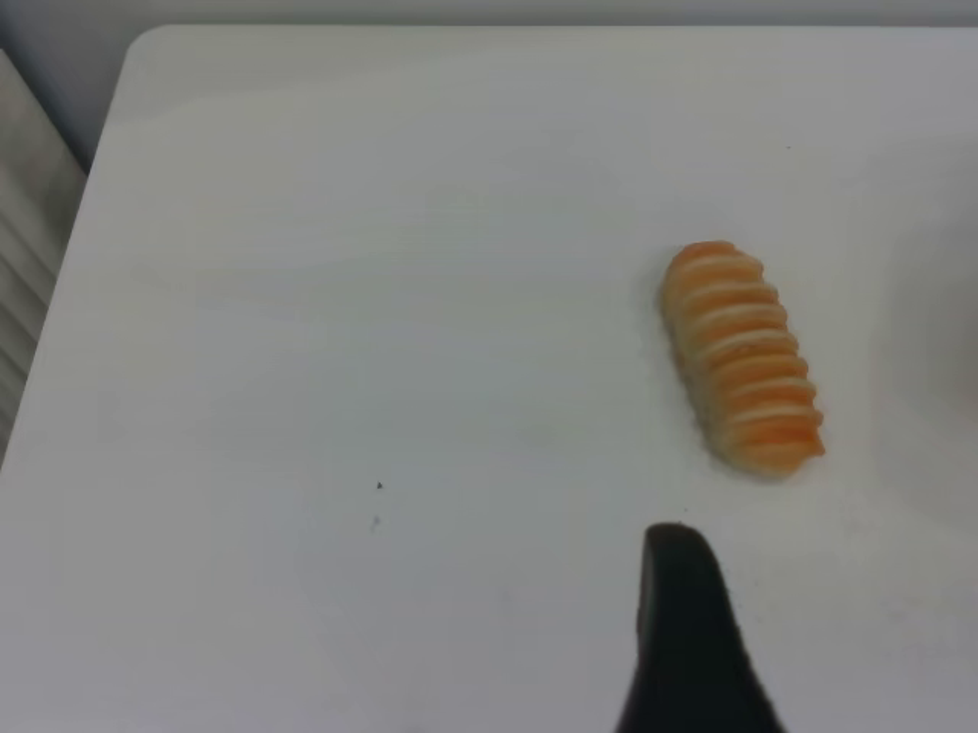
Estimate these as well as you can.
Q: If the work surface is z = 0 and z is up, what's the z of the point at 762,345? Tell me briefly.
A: The point at 762,345 is 1.5in above the work surface.
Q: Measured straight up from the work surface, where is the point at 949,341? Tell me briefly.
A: The point at 949,341 is 0.0in above the work surface.
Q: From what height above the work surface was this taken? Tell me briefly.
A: The lens's height over the work surface is 18.8in.
